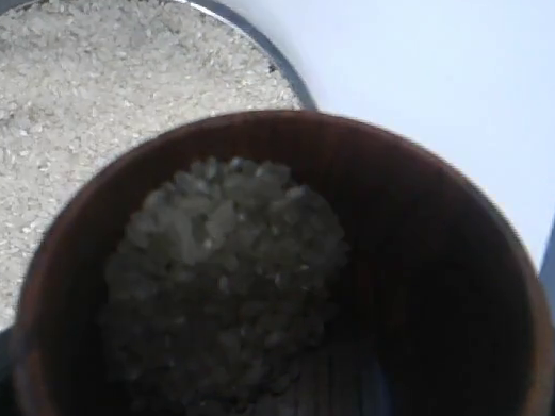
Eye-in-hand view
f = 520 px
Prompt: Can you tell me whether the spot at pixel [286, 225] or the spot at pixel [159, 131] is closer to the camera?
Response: spot at pixel [286, 225]

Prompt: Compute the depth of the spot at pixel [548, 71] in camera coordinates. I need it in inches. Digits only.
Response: 16.2

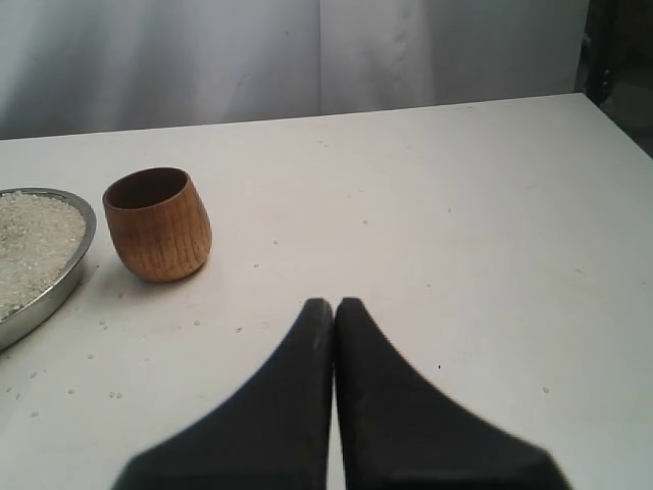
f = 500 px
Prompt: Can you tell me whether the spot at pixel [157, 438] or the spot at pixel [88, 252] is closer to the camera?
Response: spot at pixel [157, 438]

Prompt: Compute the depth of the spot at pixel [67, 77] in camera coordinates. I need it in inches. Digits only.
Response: 33.8

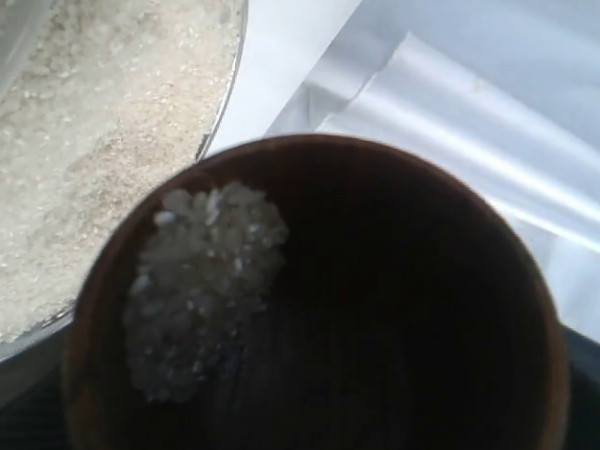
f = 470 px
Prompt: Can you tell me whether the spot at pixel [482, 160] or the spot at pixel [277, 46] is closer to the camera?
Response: spot at pixel [277, 46]

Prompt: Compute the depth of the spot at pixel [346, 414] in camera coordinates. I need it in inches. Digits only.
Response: 4.6

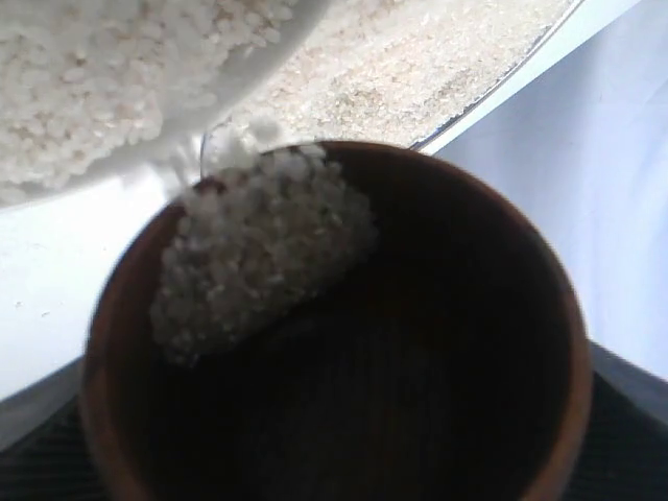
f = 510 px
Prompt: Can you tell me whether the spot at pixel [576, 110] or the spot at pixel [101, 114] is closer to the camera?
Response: spot at pixel [101, 114]

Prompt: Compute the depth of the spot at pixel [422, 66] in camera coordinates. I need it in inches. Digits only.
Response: 10.1

